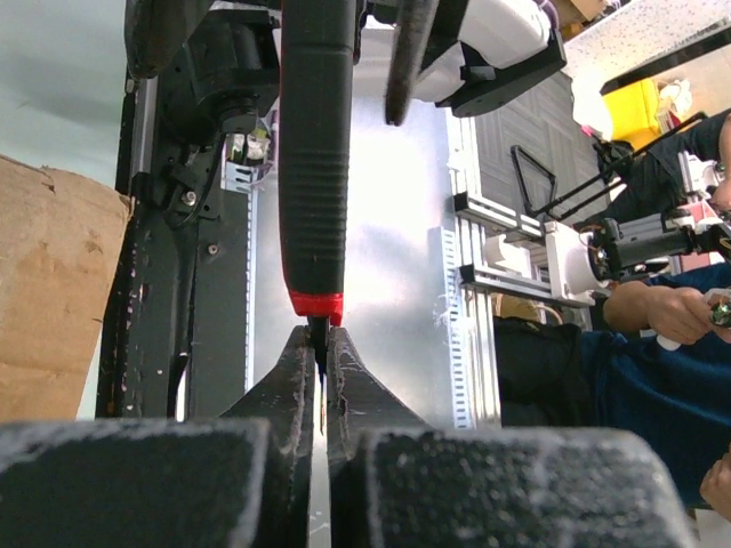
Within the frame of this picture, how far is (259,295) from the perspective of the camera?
0.517 m

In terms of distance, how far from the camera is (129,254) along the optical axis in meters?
0.430

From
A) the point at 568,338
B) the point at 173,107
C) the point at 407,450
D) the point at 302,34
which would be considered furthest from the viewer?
the point at 568,338

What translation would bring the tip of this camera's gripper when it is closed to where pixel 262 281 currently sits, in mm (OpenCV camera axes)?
(-98, -10, 373)

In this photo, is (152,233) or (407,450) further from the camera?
(152,233)

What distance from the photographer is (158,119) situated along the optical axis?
46.2 centimetres

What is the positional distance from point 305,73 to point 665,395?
105.0 centimetres

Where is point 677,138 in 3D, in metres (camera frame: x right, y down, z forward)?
(1.352, -0.589, 2.224)

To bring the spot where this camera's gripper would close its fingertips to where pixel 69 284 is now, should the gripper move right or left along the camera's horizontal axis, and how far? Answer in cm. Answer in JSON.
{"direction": "left", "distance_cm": 11.6}

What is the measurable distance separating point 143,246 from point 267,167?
0.590 ft

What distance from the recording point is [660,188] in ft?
7.127

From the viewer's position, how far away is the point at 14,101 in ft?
1.252

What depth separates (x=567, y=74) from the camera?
375.3 cm

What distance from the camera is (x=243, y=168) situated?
1.743 feet

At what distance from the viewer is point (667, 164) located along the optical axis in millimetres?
2148

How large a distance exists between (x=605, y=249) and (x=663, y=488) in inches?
39.48

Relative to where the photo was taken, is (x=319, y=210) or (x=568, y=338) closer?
(x=319, y=210)

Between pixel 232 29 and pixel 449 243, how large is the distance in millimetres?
490

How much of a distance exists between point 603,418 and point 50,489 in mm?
1140

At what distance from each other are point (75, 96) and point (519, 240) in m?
0.755

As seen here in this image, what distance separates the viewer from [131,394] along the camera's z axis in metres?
0.404

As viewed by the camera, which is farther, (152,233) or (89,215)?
(152,233)

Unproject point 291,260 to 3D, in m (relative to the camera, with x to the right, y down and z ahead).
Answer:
(-0.017, -0.003, 0.114)

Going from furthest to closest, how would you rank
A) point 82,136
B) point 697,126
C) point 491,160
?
point 491,160 → point 697,126 → point 82,136

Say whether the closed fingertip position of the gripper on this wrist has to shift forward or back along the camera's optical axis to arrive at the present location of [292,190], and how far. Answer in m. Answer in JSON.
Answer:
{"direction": "back", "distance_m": 0.039}

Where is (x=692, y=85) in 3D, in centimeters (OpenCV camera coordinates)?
(246.1, -142.8, 387.2)

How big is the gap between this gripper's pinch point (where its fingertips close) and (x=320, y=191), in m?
0.054
